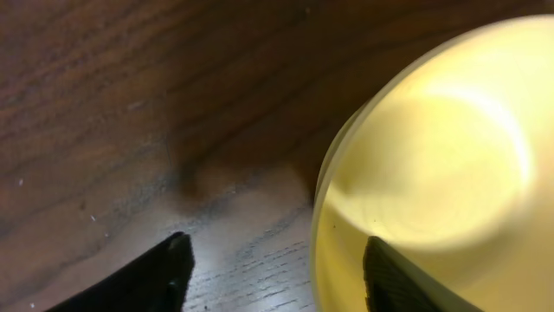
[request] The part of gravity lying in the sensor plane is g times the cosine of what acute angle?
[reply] 79°.
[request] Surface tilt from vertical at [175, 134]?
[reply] 90°.
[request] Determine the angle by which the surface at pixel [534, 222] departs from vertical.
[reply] 64°.
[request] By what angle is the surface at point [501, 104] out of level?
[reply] 25°.
